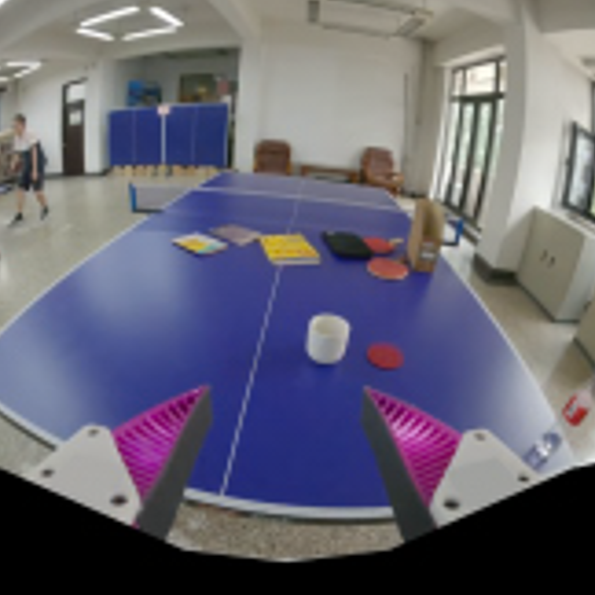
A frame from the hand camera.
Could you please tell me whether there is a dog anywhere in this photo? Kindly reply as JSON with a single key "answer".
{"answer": "no"}

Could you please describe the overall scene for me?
This is an indoor room with white walls, where a blue table tennis table fills much of the view. A white cup, some colourful books or booklets, paddles and a brown cardboard item rest on the table, and two gripper fingers with magenta inner surfaces reach in from the bottom. In the background there are armchairs, a folded blue table, tall windows and a person on the left.

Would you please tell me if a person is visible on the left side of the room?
Yes, there is.

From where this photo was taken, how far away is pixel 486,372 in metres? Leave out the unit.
0.71

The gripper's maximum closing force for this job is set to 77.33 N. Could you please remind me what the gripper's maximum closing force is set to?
The maximum closing force is set to 77.33 N.

